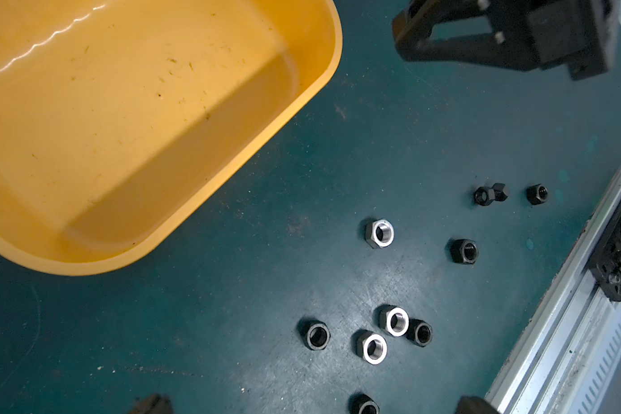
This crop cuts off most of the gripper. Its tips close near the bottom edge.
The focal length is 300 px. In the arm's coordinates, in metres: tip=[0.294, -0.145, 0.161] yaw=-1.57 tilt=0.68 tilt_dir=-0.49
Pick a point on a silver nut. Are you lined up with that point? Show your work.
Silver nut: pixel (380, 230)
Going straight down, the gripper lands at: (245, 335)
Offset right in the image: about 0.124 m
Offset up in the image: about 0.084 m
Image right, in the arm's axes = (cos(yaw), sin(yaw)) = (cos(-1.57), sin(-1.57)) = (0.001, -1.000)
Image up, in the arm's axes = (-sin(yaw), cos(yaw)) = (1.000, 0.001)
Move = offset right * image right + offset up * image up = 0.124 * (0.001, -1.000) + 0.084 * (1.000, 0.001) = (0.084, -0.124) m
Goal = tip + move = (0.294, -0.145) + (0.084, -0.124) = (0.378, -0.269) m
Distance to move = sqrt(0.084^2 + (-0.124)^2) = 0.150 m
Lined up (within 0.02 m)? 0.150 >= 0.02, so no
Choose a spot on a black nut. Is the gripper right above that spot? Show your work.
Black nut: pixel (535, 192)
Going straight down, the gripper lands at: (245, 335)
Offset right in the image: about 0.333 m
Offset up in the image: about 0.135 m
Image right, in the arm's axes = (cos(yaw), sin(yaw)) = (cos(-1.57), sin(-1.57)) = (0.001, -1.000)
Image up, in the arm's axes = (-sin(yaw), cos(yaw)) = (1.000, 0.001)
Move = offset right * image right + offset up * image up = 0.333 * (0.001, -1.000) + 0.135 * (1.000, 0.001) = (0.135, -0.333) m
Goal = tip + move = (0.294, -0.145) + (0.135, -0.333) = (0.429, -0.478) m
Distance to move = sqrt(0.135^2 + (-0.333)^2) = 0.359 m
Lined up (within 0.02 m)? 0.359 >= 0.02, so no
